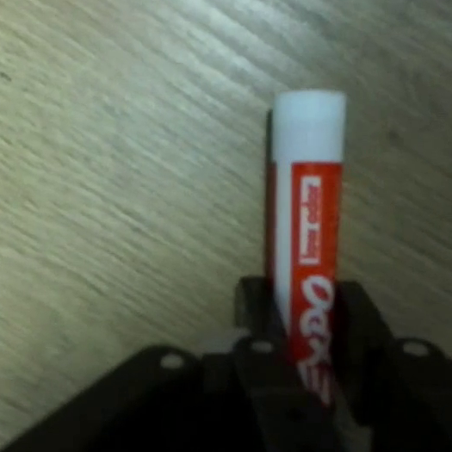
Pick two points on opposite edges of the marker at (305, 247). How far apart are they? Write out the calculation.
Physical span ≈ 1.6 cm
Edges: (273, 246), (336, 248)
Span in pixels = √((336 - 273)² + (248 - 246)²) = 63 px
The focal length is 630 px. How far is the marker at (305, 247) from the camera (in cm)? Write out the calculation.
Distance from the camera = focal length × physical span / span in pixels = 630 × 1.6 / 63 = 16.0 cm
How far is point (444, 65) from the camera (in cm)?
17.0
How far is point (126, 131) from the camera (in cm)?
17.6
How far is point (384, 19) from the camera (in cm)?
16.9
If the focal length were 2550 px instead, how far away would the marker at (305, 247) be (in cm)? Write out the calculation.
Distance from the camera = focal length × physical span / span in pixels = 2550 × 1.6 / 63 = 64.8 cm
